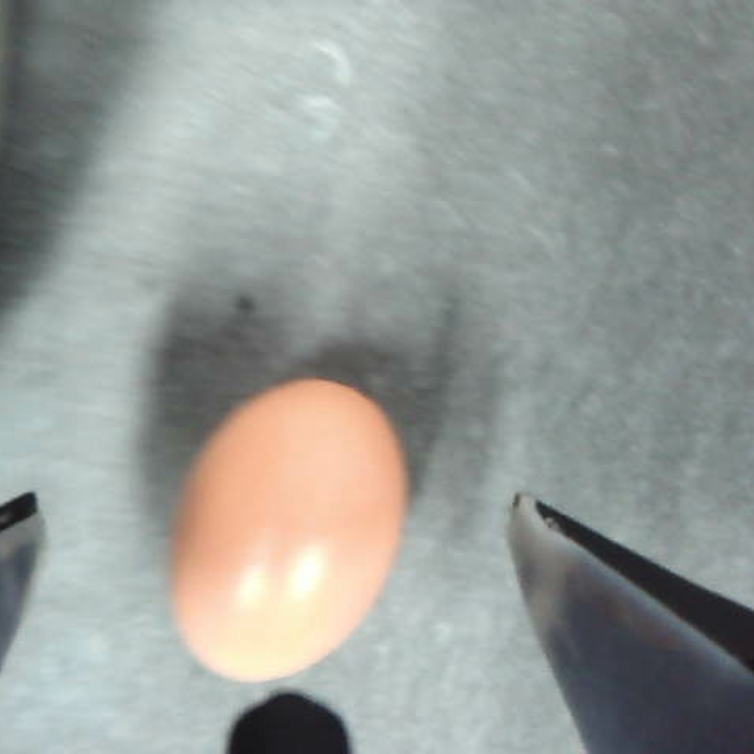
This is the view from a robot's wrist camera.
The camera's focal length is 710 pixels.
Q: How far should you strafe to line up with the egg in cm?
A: right 0.3
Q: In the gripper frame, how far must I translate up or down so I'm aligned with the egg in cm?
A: up 0.4
